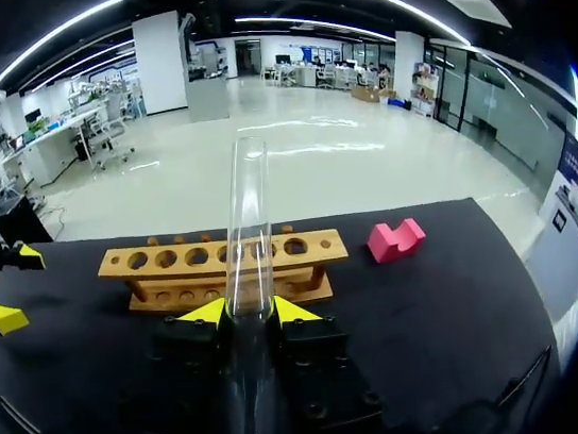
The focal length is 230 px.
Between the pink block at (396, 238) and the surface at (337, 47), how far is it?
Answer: about 769.1 centimeters
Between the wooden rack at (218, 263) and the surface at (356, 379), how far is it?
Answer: about 14.6 centimeters
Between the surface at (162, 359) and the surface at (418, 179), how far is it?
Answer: about 273.9 centimeters
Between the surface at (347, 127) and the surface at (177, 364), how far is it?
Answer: about 371.3 centimeters
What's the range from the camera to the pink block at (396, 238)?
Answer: about 28.3 centimeters
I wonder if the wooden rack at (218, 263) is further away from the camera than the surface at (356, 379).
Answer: yes
